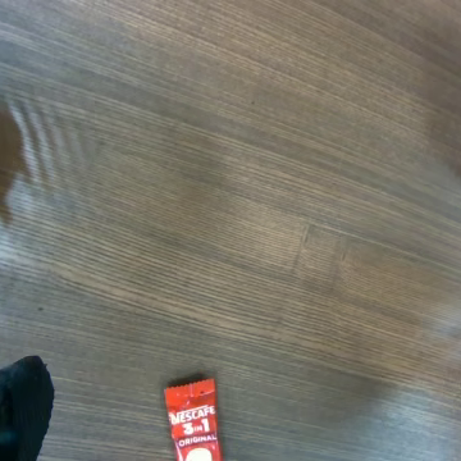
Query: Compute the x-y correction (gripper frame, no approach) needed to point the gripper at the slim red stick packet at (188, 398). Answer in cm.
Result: 4.9 to the left, 15.6 down
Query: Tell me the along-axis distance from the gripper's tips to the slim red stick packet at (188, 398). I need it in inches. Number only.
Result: 5.3
